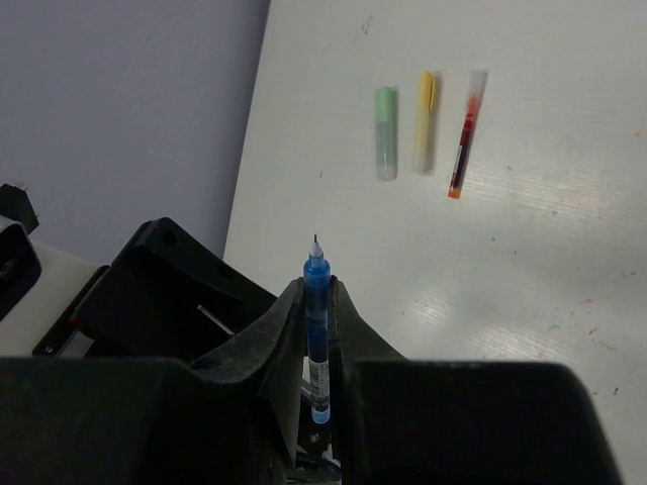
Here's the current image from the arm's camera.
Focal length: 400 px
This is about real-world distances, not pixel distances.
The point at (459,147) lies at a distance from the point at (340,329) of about 402 millimetres.
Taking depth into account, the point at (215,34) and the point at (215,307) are 654 millimetres apart.
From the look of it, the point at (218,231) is 802 millimetres from the camera.
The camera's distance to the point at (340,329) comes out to 95 millimetres.
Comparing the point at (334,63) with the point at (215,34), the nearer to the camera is the point at (334,63).
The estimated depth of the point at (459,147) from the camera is 449 millimetres.
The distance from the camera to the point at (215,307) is 203 millimetres.
